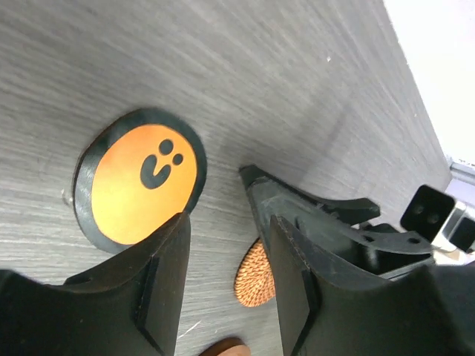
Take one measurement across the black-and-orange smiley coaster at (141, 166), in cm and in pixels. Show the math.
True span ≈ 8.0 cm
Opposite edges: (75, 211), (199, 139)
Span in pixels = √((199 − 75)² + (211 − 139)²) = 143 px
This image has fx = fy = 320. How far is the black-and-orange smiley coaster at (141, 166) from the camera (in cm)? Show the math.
Distance = focal length × true span / span in pixels = 320 × 8.0 / 143 = 17.9 cm
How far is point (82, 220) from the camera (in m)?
0.169
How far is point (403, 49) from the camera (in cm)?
32.8
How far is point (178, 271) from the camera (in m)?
0.114
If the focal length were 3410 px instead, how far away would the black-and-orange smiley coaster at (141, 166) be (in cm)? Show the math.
Distance = focal length × true span / span in pixels = 3410 × 8.0 / 143 = 190.8 cm
